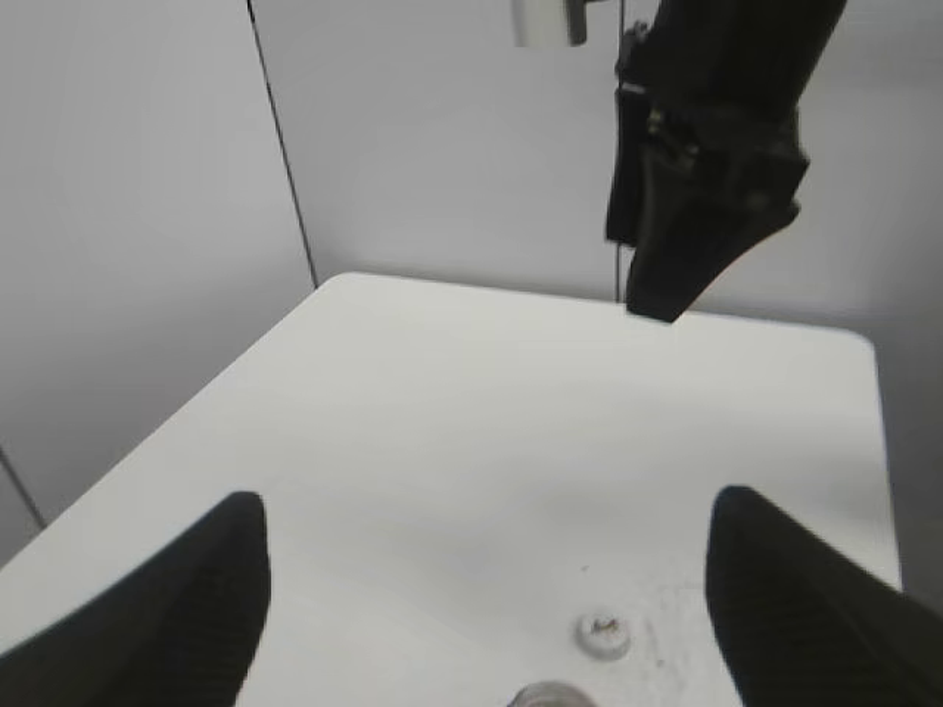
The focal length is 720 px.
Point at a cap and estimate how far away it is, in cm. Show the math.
Position in the image: (600, 634)
Edge pixels: (575, 637), (629, 637)
Size in pixels = 629 − 575 = 54 px
Real size ≈ 3.3 cm
Depth = focal length × real size ÷ size in pixels = 720 × 3.3 ÷ 54 = 44.0 cm
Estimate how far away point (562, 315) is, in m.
0.77
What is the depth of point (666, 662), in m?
0.42
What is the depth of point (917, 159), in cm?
59.7
